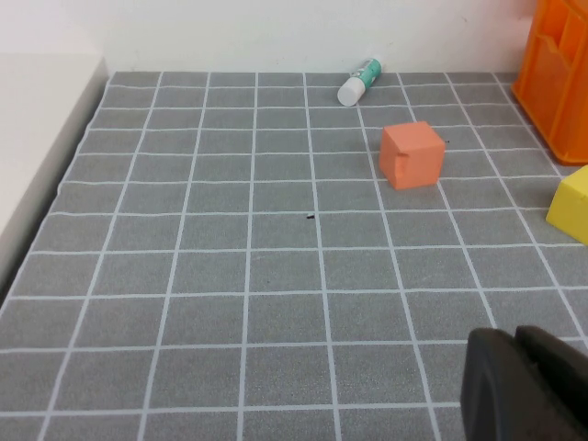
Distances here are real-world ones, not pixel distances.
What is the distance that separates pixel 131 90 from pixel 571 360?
54.3 centimetres

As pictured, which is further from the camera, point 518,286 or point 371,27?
point 371,27

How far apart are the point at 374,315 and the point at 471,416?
0.24 meters

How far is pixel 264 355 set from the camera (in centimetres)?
32.4

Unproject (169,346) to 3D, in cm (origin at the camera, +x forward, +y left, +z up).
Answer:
(32.9, 7.2, -7.0)

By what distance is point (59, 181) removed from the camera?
46.6 cm

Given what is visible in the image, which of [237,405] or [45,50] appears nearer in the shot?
[237,405]

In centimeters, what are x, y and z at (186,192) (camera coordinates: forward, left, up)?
(44.1, 8.2, 2.8)

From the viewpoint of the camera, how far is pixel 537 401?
8.3cm

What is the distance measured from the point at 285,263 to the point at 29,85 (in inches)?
13.28

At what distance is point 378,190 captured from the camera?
1.450 ft

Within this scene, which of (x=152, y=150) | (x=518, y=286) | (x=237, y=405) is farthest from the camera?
(x=152, y=150)

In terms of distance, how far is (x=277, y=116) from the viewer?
0.53 metres

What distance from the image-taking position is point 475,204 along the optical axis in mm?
428

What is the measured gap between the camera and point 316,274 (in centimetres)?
37.3

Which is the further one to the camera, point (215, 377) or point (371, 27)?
point (371, 27)

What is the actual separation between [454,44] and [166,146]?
310 mm

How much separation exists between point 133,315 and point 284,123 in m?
0.25

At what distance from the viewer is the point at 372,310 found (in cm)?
34.8

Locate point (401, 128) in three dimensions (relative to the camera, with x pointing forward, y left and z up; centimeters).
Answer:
(43.9, -8.8, 7.9)

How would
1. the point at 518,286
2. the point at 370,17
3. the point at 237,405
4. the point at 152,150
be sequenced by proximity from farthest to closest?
the point at 370,17 → the point at 152,150 → the point at 518,286 → the point at 237,405

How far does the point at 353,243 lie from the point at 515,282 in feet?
0.36

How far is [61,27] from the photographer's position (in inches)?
22.40
